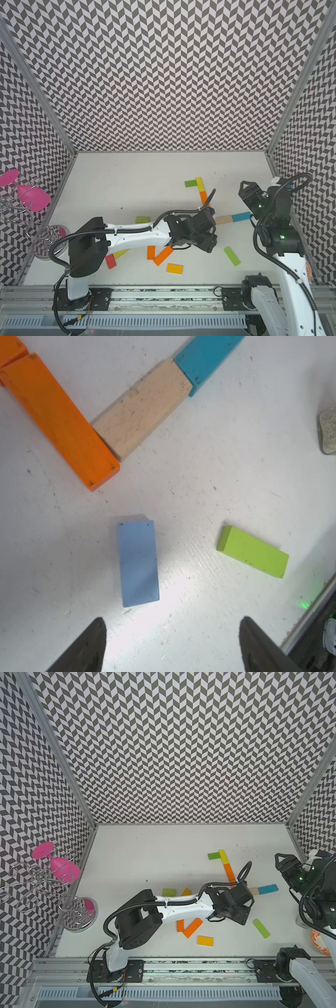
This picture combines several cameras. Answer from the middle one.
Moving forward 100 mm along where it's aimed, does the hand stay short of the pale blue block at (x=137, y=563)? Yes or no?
no
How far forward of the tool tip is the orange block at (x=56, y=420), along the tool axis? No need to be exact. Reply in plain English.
Looks like 77 mm.
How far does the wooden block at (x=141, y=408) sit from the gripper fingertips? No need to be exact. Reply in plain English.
About 142 mm straight-line.
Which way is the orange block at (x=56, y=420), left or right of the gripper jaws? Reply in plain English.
Left for the orange block at (x=56, y=420).
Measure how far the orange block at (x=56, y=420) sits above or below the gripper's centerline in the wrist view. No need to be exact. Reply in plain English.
Move 84 mm up.
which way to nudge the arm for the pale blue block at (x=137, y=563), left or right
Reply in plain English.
Easy: left.
